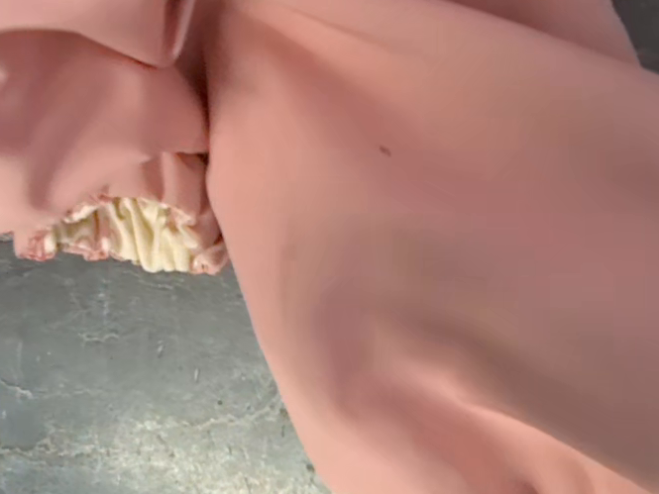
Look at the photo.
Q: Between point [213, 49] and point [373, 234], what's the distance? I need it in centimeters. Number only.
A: 5.5
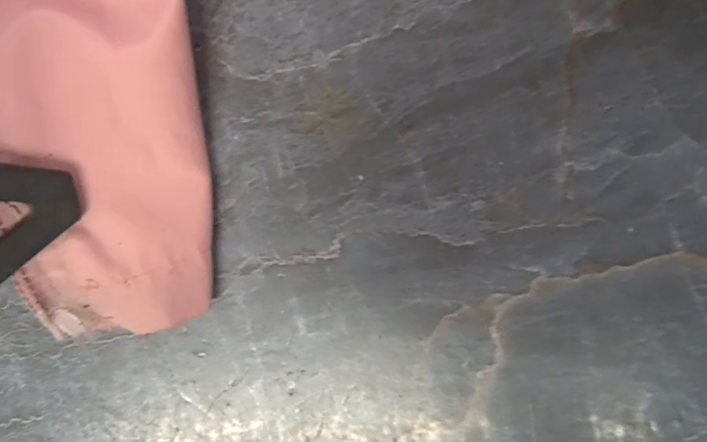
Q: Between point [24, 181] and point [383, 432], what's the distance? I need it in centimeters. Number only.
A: 13.2
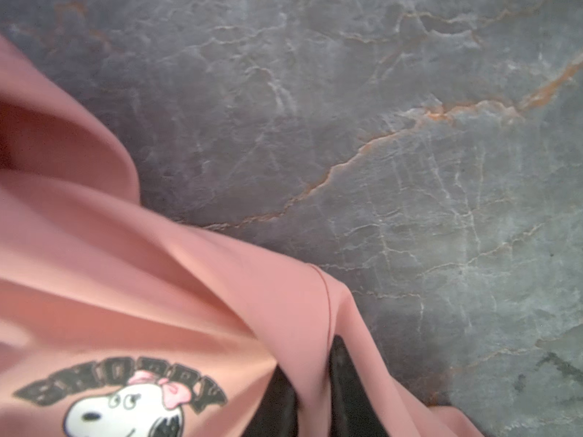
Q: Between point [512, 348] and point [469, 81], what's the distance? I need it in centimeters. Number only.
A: 13.6
